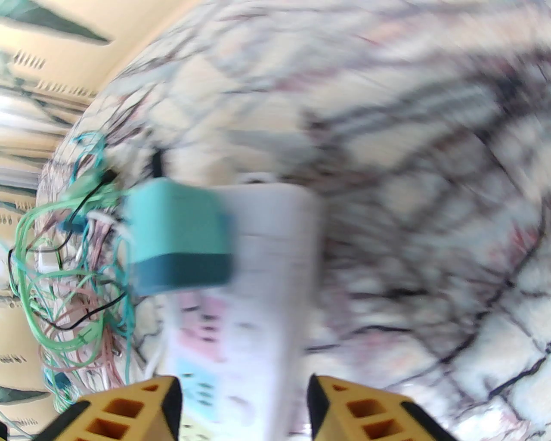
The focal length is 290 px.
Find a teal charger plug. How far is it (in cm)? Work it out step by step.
Location: (178, 224)
Edge pixels: (174, 181), (183, 289)
Size in the image = sqrt((183 - 174)**2 + (289 - 181)**2) = 108 px
Real size ~ 4.2 cm
Depth = focal length * real size / size in the image = 290 * 4.2 / 108 = 11.3 cm
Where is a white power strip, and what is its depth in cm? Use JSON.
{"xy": [236, 337], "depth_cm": 12.9}
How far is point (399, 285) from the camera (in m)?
0.12
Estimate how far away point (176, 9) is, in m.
0.26
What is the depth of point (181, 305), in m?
0.15
